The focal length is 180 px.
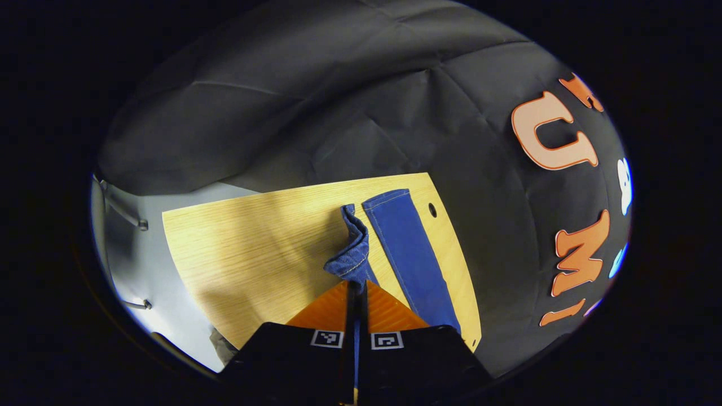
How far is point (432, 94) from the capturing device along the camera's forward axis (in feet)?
1.645

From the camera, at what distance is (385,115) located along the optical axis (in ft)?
2.106

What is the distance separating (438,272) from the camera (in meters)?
0.459

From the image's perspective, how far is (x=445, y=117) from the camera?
0.533 m

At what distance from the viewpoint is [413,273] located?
1.213ft

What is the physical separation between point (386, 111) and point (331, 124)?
24.6 cm

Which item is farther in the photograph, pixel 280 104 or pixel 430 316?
pixel 280 104

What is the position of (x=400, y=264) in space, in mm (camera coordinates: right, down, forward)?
(81, 134, 350)

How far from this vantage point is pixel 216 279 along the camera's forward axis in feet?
0.445

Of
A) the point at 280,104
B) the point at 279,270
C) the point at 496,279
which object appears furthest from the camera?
the point at 496,279

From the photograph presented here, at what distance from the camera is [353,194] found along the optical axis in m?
0.344

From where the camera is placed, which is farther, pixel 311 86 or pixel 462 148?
pixel 462 148

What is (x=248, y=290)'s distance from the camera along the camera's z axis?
15.6cm

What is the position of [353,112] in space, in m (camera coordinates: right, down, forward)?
(-0.029, -0.455, 0.662)

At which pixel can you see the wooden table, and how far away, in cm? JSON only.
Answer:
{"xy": [254, 248], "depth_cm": 18.4}

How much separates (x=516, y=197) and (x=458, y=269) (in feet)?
1.249

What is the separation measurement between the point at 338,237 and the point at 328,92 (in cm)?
53.6

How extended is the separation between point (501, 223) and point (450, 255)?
24.2 centimetres
